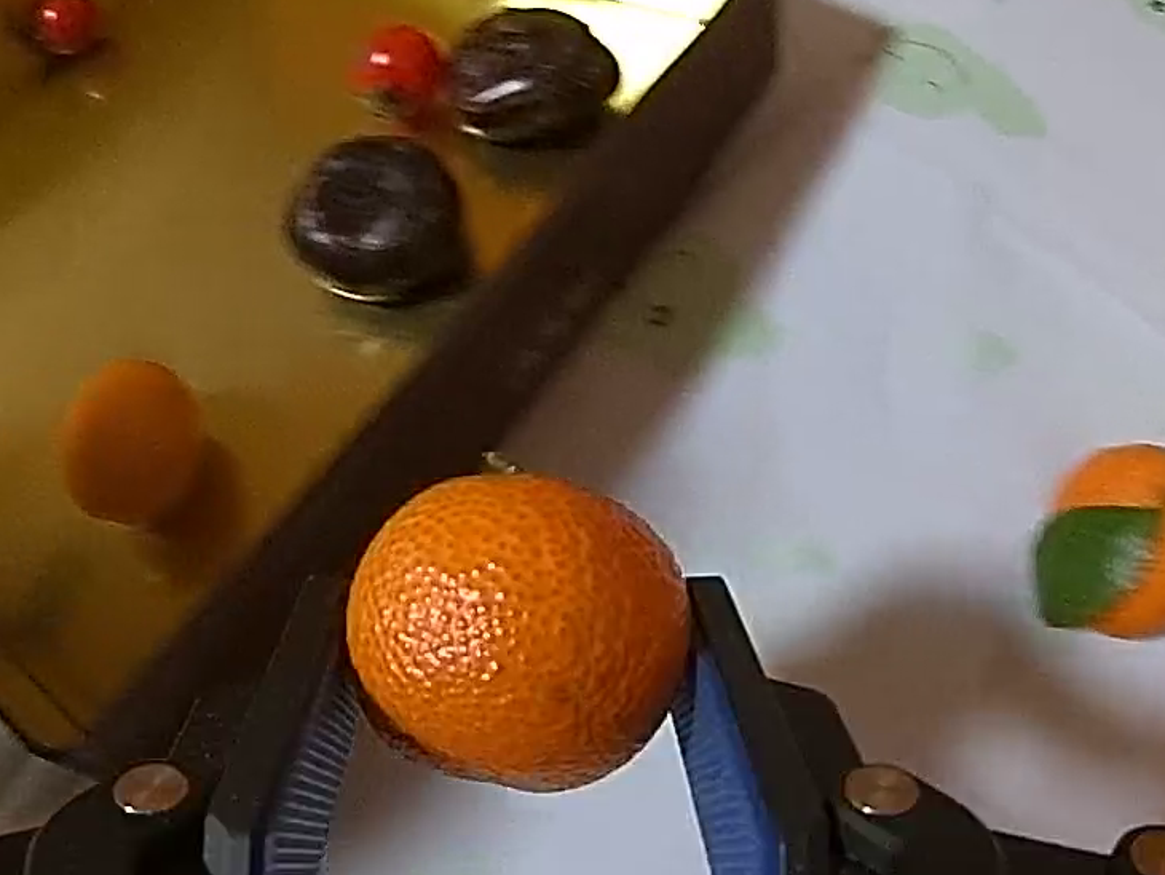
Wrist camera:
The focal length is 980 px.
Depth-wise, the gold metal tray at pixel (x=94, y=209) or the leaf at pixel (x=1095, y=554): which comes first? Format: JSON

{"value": "leaf"}

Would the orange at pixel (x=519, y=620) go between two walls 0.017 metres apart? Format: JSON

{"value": false}

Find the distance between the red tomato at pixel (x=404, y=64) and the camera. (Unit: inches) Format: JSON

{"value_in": 10.8}

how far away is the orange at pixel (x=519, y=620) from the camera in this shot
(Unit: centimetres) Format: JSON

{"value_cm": 9.7}

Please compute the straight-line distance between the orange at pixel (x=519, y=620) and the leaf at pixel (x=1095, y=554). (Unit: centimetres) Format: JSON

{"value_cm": 13.2}

